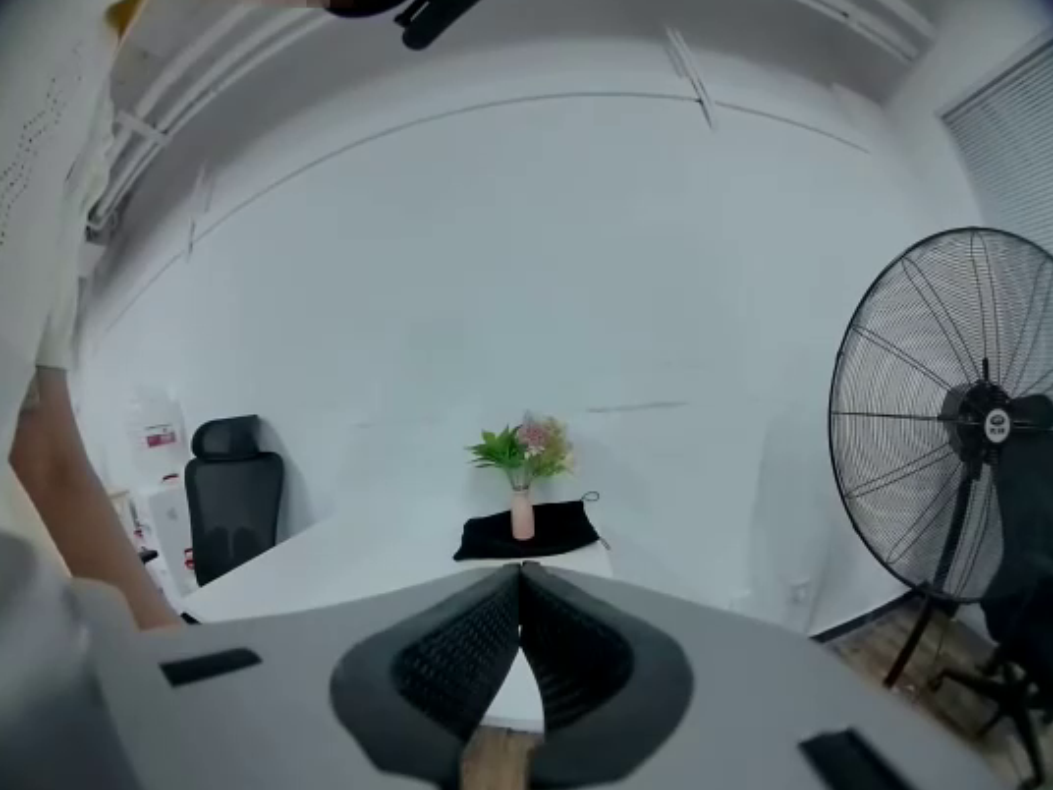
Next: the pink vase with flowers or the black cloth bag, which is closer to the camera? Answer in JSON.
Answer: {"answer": "pink vase with flowers"}
